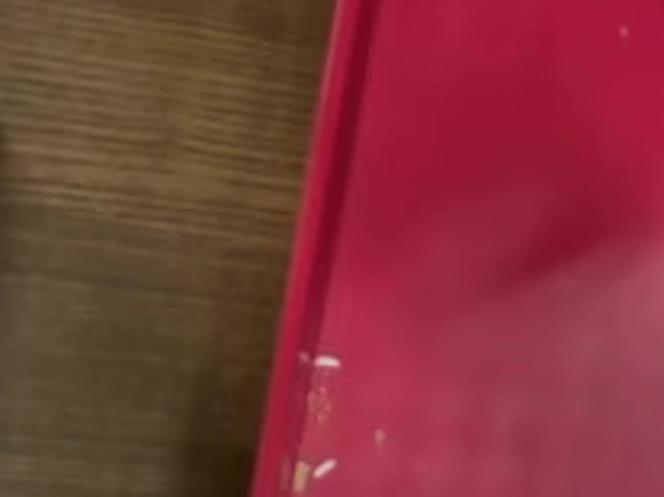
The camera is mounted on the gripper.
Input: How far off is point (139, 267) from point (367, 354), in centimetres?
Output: about 6.3 centimetres
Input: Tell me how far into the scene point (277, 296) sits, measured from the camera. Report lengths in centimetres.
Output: about 26.8 centimetres
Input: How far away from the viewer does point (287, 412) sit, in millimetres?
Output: about 270 millimetres
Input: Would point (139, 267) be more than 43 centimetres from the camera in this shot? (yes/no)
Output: no
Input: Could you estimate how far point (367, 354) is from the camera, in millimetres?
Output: about 275 millimetres
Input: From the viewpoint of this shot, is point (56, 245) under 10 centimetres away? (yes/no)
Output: no
